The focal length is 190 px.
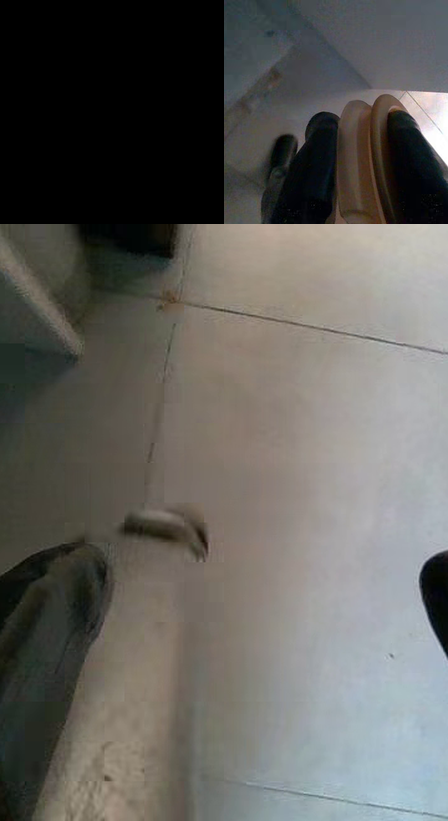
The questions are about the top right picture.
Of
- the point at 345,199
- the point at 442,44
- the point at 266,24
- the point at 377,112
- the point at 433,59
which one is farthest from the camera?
the point at 266,24

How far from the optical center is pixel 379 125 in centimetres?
7.9

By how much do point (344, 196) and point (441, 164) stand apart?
33mm

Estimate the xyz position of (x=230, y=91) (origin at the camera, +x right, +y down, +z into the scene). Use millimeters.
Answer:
(-305, -60, 567)

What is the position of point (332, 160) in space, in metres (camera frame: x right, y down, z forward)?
(-0.001, 0.016, 0.064)

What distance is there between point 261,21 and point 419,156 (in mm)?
614

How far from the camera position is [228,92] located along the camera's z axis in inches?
22.29

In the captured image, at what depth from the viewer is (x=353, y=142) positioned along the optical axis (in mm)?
74

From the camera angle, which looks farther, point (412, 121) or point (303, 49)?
point (303, 49)

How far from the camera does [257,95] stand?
0.590 meters

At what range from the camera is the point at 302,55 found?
599 mm

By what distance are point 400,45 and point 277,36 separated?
15.24 inches

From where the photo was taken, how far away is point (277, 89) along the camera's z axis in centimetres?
60.1

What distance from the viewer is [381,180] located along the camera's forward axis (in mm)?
61

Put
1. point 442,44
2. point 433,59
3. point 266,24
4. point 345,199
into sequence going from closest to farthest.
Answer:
point 345,199 → point 442,44 → point 433,59 → point 266,24

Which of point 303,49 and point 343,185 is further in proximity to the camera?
point 303,49

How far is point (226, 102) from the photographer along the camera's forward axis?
1.869 ft

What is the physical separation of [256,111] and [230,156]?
154 mm

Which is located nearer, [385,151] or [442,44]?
[385,151]

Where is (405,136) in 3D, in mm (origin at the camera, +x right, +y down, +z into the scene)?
(25, 9, 68)

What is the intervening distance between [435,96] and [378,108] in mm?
757

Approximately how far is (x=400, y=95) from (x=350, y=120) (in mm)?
662

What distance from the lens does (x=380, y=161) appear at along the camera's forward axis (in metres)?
0.066
